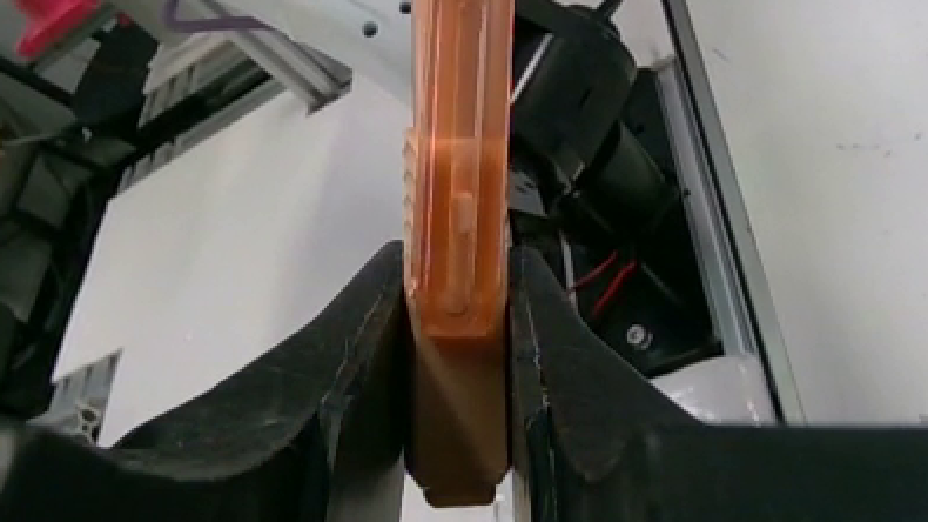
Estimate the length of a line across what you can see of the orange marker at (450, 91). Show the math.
Physical span ≈ 1.1 cm
Endpoints: (416, 91), (508, 93)
Apparent span = √((508 − 416)² + (93 − 91)²) = 92 px
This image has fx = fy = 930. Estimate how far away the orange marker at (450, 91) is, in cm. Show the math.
Distance = focal length × physical span / apparent span = 930 × 1.1 / 92 = 11.1 cm
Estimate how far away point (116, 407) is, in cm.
70.7
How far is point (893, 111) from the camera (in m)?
0.454
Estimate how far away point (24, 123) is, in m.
2.570
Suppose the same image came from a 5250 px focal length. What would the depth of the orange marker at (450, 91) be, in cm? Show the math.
Distance = focal length × physical span / apparent span = 5250 × 1.1 / 92 = 62.8 cm
